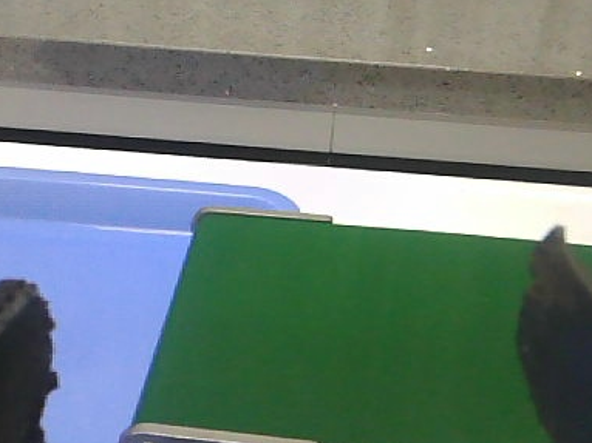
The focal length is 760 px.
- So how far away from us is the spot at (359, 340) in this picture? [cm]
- 36.5 cm.
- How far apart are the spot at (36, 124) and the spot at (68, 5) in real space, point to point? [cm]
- 10.5 cm.
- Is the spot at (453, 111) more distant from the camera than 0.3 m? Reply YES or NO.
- YES.
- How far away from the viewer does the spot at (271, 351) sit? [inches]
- 14.1 in.
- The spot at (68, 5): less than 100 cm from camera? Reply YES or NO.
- YES.
